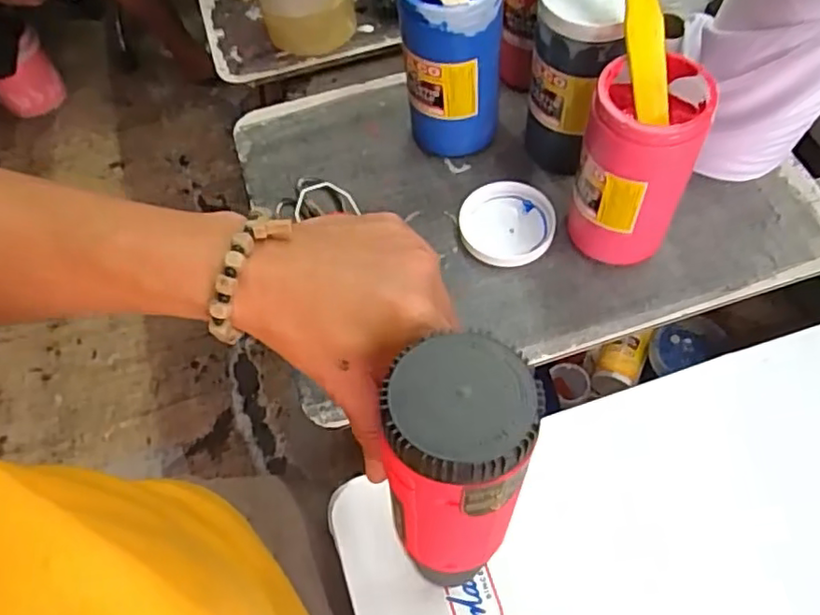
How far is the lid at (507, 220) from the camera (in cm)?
62.8
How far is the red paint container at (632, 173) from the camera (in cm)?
55.5
